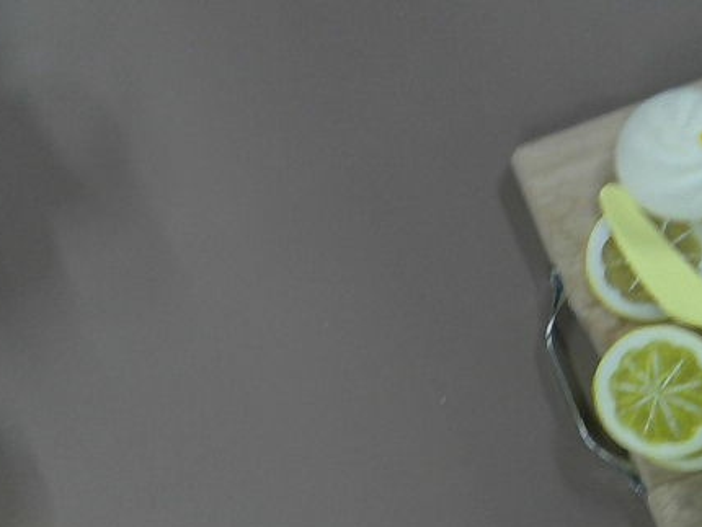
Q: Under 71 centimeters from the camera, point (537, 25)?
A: yep
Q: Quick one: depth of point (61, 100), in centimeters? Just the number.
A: 41.7
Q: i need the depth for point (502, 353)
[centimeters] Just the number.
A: 37.3
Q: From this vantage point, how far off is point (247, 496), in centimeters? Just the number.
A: 37.9
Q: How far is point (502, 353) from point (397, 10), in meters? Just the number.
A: 0.183
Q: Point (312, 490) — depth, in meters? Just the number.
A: 0.376
